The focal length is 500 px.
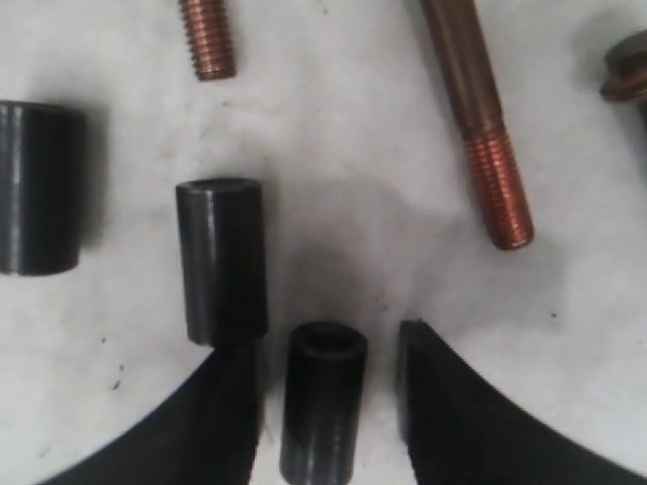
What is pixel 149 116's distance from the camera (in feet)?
0.370

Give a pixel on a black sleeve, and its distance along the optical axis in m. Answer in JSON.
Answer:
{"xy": [321, 413], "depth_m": 0.111}

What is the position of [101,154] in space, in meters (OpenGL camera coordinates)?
(-0.051, 0.015, -0.114)

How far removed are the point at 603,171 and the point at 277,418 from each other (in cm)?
10.1

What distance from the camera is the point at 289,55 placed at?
0.111 m

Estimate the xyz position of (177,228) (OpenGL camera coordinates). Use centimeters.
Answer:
(-3.5, -0.2, -11.8)

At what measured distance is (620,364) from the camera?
5.15 inches

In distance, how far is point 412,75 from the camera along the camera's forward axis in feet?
0.372

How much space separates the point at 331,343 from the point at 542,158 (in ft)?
0.217

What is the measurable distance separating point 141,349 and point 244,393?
0.039 meters

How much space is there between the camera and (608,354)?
130 mm

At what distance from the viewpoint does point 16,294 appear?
0.394 ft

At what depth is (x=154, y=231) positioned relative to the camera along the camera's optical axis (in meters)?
0.118

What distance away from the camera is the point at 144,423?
0.077 metres

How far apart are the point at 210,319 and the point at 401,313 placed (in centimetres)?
4.8
